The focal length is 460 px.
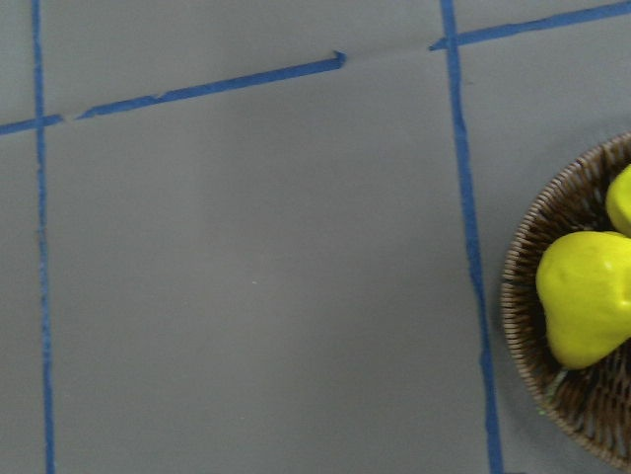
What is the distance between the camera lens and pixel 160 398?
1.338ft

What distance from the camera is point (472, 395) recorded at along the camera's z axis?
0.353 metres

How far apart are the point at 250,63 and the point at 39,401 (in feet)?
1.230

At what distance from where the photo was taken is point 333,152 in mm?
388

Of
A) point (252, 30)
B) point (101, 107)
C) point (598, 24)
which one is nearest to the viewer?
point (598, 24)

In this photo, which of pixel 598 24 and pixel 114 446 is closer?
pixel 598 24

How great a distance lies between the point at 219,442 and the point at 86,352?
15.3cm

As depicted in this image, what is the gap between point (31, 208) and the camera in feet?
1.474

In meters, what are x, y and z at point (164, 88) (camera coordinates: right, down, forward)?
(-0.143, -0.137, 0.426)

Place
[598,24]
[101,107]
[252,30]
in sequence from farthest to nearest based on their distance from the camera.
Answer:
[101,107], [252,30], [598,24]

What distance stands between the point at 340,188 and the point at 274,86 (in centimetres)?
11.0

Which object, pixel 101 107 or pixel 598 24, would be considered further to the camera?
pixel 101 107

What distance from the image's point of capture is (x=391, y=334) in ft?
1.210

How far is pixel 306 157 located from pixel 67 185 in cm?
23.9

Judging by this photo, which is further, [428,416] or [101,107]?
[101,107]

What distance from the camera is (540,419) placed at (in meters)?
0.341

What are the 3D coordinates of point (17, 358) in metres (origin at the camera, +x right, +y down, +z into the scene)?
(-0.292, 0.120, 0.442)

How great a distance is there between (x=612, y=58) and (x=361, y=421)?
343mm

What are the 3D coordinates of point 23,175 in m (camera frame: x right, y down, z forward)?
(-0.293, -0.060, 0.454)

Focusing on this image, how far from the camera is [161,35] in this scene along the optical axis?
431 mm

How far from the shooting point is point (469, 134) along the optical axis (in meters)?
0.365

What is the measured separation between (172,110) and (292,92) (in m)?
0.116

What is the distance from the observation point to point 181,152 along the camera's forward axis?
1.371 feet
